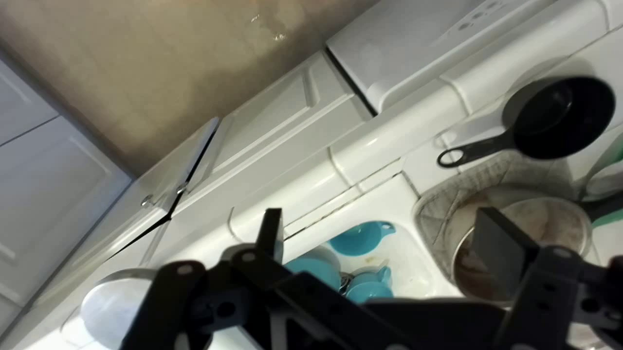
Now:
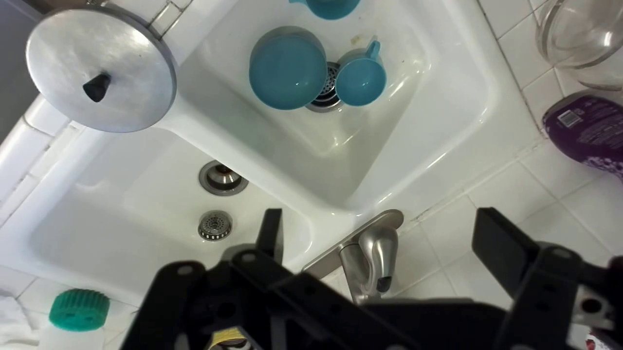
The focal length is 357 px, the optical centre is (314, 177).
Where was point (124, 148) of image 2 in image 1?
hidden
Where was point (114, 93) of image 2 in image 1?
hidden
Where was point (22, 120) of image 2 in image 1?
[56, 332]
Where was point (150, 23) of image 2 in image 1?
hidden
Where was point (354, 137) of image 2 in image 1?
hidden
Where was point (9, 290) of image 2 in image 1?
out of view
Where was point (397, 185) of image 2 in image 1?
out of view
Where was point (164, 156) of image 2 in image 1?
hidden
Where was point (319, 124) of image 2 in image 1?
hidden
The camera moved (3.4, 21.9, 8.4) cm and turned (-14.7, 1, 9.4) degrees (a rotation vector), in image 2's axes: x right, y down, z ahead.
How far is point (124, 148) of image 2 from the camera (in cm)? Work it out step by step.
In image 1: hidden, so can't triangulate
Depth ~ 73.4 cm
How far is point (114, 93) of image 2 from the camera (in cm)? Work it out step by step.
In image 1: hidden, so can't triangulate
Depth ~ 43.0 cm
